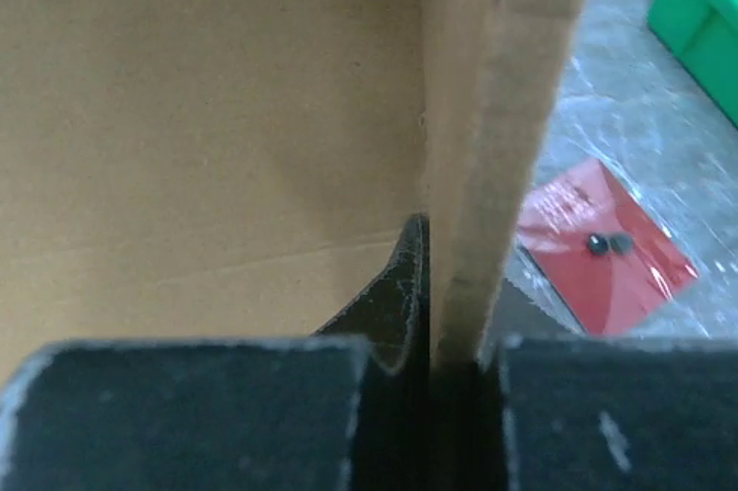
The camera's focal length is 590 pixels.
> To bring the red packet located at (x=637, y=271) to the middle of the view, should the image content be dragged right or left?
left
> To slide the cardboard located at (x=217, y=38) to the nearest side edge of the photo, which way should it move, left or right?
left
